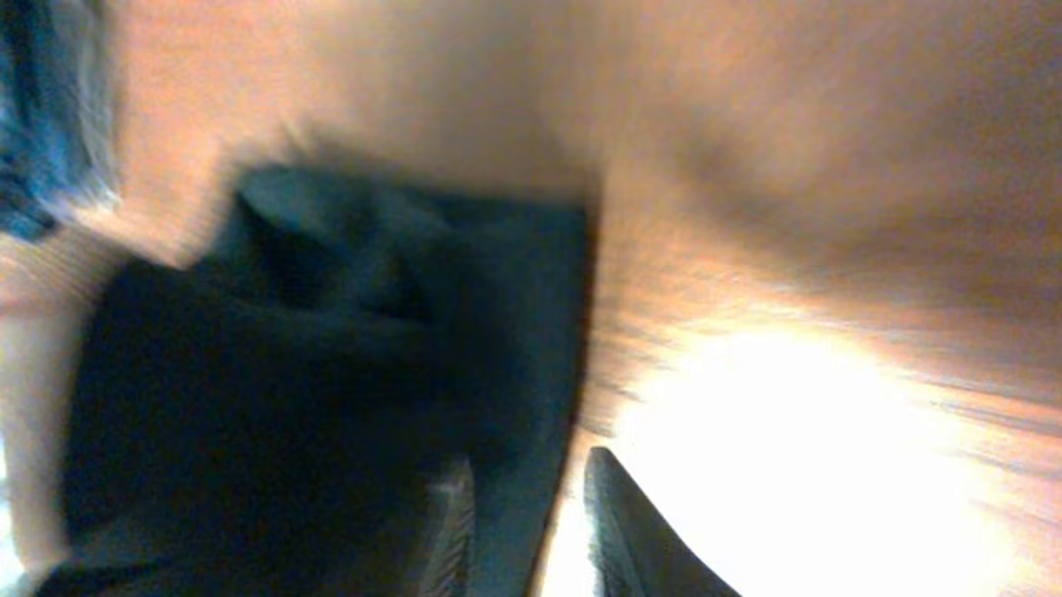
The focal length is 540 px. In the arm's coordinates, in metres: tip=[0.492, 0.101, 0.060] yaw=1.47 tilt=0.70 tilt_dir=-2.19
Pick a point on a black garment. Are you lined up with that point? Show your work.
Black garment: at (352, 354)
Spot straight below the gripper: (670, 403)
Gap right in the image ~ -0.101 m
Gap up in the image ~ 0.006 m
Image right, in the arm's axes = (cos(yaw), sin(yaw)) = (cos(1.47), sin(1.47)) = (0.101, 0.995)
Image up, in the arm's axes = (-sin(yaw), cos(yaw)) = (-0.995, 0.101)
Move = gap right * image right + gap up * image up = -0.101 * (0.101, 0.995) + 0.006 * (-0.995, 0.101) = (-0.016, -0.100) m
Goal = tip + move = (0.492, 0.101) + (-0.016, -0.100) = (0.476, 0.001) m
Length of the move = sqrt((-0.016)**2 + (-0.100)**2) = 0.101 m
Lined up (within 0.02 m)? 0.101 >= 0.02, so no
